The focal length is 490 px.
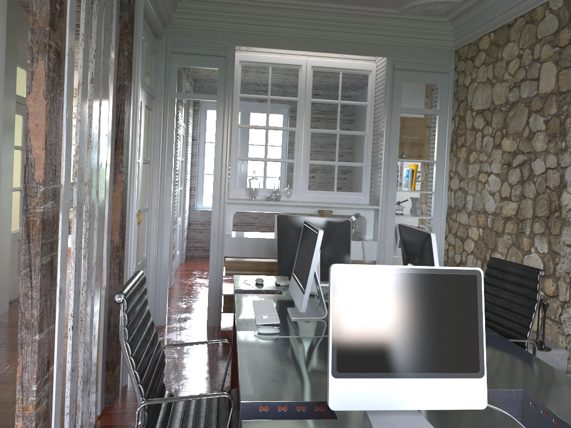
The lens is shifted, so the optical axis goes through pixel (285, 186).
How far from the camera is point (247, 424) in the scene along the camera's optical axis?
146cm

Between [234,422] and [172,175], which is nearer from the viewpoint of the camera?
[234,422]

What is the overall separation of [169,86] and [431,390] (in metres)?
3.78

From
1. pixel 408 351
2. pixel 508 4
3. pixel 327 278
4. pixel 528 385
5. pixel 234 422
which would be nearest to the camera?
pixel 408 351

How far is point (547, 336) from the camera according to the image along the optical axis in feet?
10.9

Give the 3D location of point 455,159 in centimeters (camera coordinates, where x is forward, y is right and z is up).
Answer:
(477, 164, 26)

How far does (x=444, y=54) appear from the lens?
16.0 ft

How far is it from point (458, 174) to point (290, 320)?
2842 millimetres

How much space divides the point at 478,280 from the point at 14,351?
3.68 m

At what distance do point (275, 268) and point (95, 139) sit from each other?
258 centimetres

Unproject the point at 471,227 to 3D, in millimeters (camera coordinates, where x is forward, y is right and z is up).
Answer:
(4388, 1653, -367)

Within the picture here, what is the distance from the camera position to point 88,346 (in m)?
2.56

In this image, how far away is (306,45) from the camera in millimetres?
4711

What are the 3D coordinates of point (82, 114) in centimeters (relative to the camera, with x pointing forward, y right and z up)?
(227, -94, 33)

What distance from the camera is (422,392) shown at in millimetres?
1457

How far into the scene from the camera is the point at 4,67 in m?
2.05

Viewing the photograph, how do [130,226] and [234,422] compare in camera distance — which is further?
[130,226]

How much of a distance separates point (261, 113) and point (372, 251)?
5.82ft

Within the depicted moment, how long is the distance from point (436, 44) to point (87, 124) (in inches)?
141

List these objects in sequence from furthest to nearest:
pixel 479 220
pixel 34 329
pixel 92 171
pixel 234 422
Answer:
pixel 479 220, pixel 92 171, pixel 234 422, pixel 34 329

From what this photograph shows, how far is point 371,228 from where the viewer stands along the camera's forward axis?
5.04 m

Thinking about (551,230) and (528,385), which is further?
(551,230)

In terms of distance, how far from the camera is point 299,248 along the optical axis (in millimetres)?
2818
